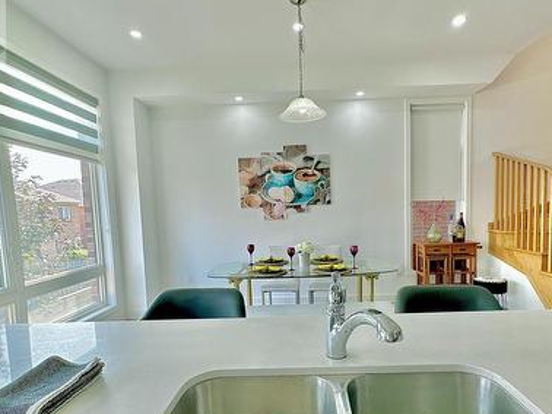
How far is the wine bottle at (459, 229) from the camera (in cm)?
409.8
